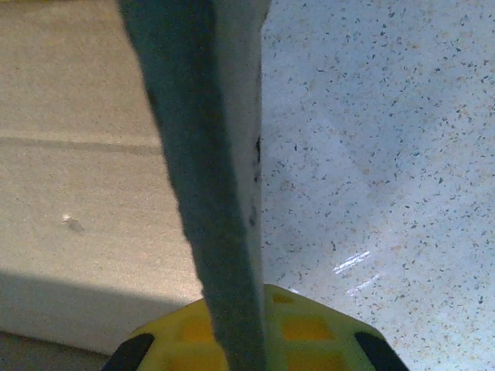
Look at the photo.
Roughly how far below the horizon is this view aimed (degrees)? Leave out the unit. 81
